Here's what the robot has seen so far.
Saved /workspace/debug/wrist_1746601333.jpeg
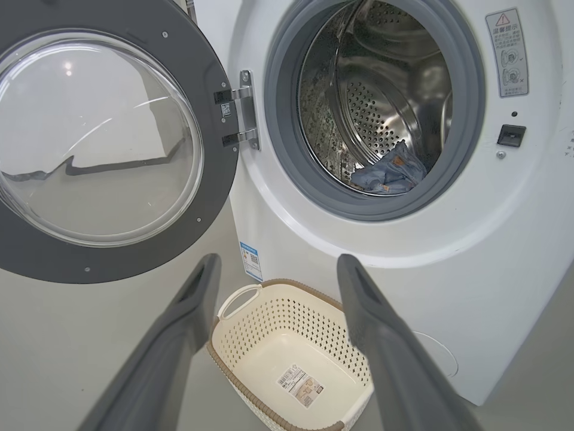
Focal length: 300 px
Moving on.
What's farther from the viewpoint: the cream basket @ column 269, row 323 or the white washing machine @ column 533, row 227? The cream basket
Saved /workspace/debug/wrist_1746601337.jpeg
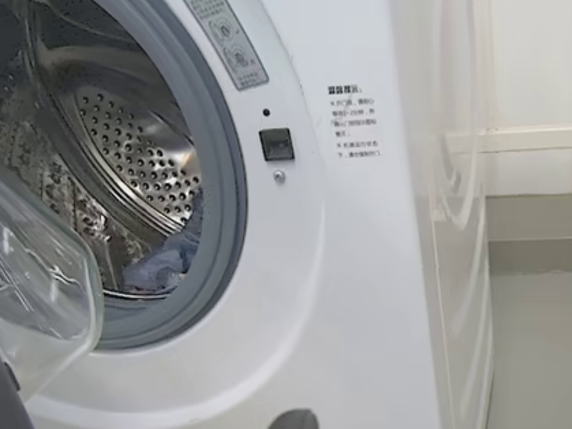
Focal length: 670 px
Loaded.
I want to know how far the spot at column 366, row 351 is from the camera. 48.8 cm
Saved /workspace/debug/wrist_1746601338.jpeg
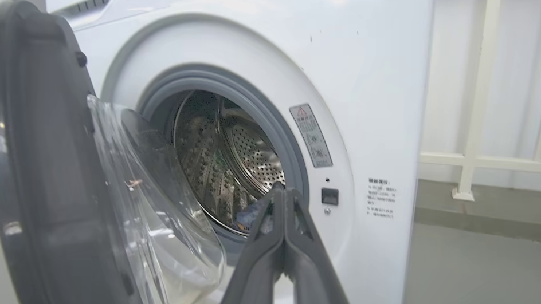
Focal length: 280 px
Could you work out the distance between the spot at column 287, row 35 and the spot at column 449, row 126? 91.5 cm
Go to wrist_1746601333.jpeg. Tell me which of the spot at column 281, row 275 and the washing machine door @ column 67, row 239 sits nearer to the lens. The washing machine door @ column 67, row 239
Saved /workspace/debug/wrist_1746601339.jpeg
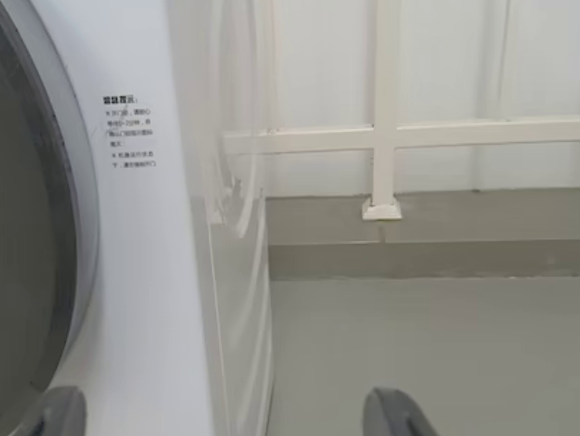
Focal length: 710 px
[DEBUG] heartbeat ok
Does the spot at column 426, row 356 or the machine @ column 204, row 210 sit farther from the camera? The spot at column 426, row 356
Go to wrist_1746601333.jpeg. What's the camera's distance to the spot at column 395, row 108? 69.4 cm
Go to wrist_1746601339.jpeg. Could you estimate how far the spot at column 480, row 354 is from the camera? 101.9 cm
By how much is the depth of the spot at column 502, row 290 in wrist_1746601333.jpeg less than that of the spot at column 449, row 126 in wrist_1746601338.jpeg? 60.5 cm
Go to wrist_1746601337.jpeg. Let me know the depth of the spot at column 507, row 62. 116.6 cm
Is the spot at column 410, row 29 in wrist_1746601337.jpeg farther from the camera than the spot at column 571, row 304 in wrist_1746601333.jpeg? No
